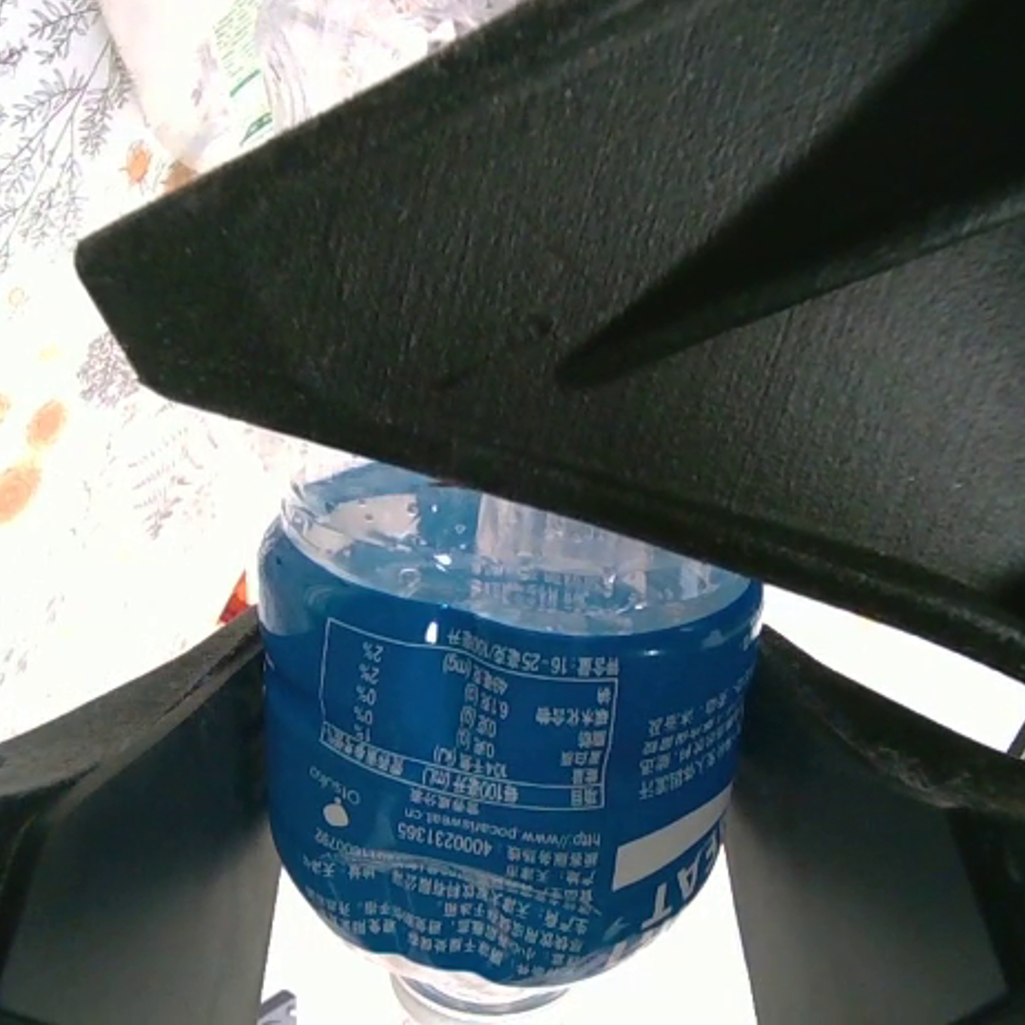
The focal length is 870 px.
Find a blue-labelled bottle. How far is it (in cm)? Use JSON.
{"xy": [512, 738], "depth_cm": 9.2}
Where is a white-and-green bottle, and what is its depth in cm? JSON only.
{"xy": [180, 54], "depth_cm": 36.7}
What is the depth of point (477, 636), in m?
0.091
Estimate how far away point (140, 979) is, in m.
0.077
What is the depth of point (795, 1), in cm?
5.5
